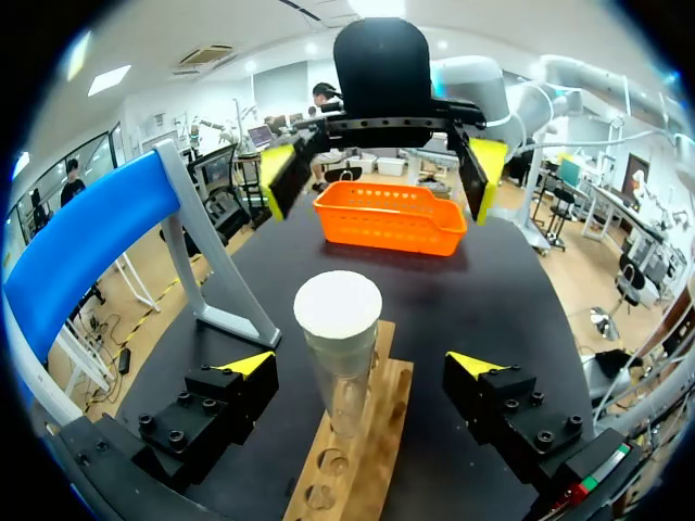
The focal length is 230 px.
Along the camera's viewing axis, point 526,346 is 27 centimeters out.
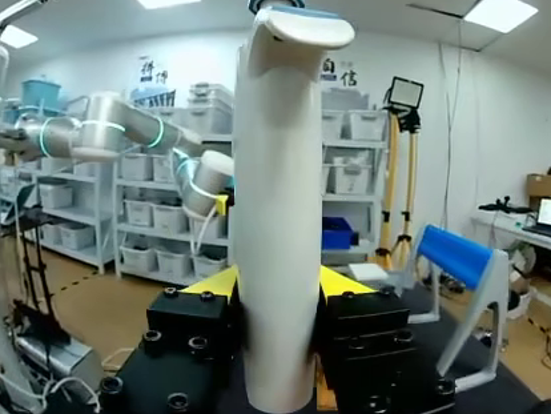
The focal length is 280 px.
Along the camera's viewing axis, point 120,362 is 128 centimeters out.
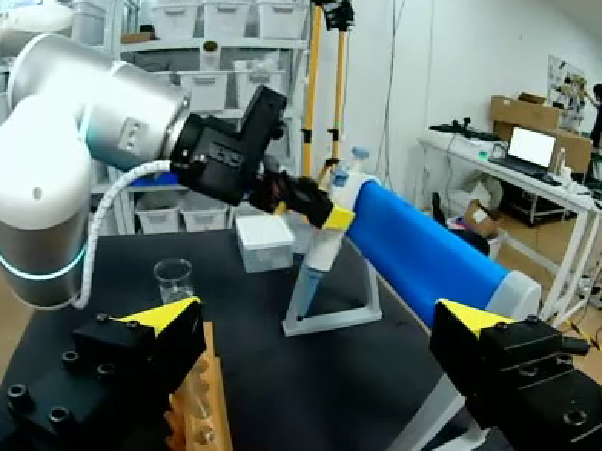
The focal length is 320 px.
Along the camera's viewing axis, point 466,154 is 193 centimeters out.
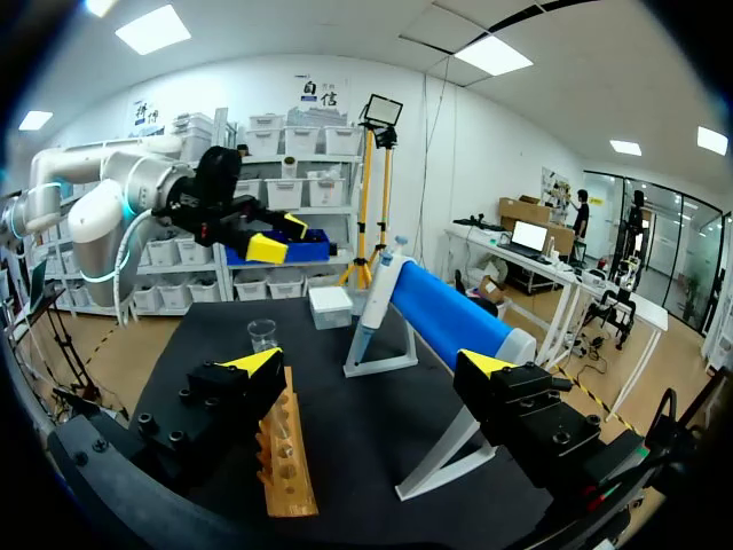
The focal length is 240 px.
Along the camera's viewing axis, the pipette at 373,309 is 36 centimeters out.
